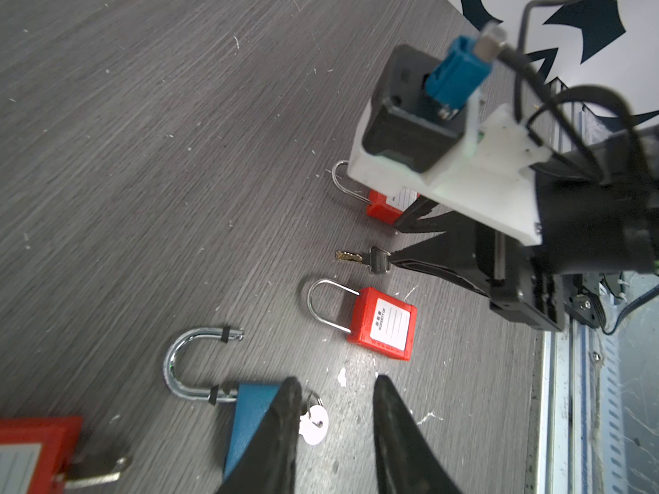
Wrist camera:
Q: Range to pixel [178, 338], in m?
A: Looks like 0.166 m.
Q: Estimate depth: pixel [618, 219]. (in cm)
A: Looks like 10.6 cm.
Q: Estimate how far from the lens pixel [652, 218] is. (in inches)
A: 3.9 in from the camera.
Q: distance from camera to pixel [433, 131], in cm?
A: Roughly 9.3 cm from the viewpoint.
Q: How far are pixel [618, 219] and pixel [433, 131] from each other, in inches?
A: I get 3.3 in.
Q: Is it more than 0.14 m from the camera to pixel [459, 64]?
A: nope
